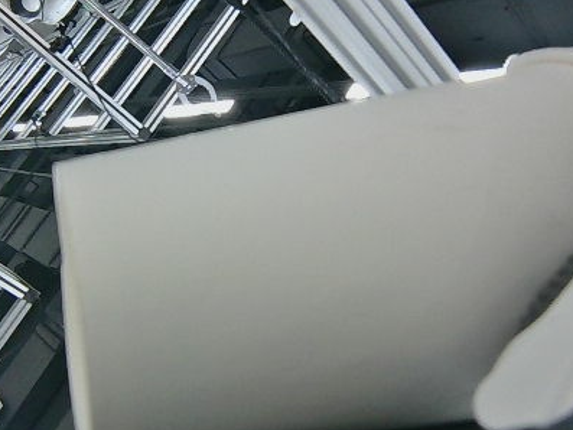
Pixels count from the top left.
camera to point (375, 113) distance pls
Report lengths in millimeters. Answer in JSON.
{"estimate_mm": 119}
camera to point (319, 233) distance pls
Report lengths in millimeters. Answer in JSON.
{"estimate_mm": 107}
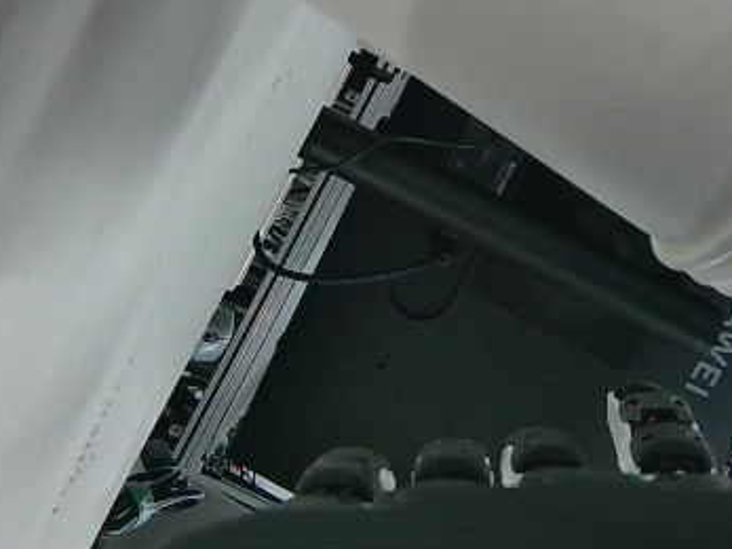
camera to point (661, 55) distance pls
Report lengths in millimeters. Answer in JSON.
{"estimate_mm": 136}
camera to point (79, 119) distance pls
Report lengths in millimeters. Answer in JSON.
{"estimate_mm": 173}
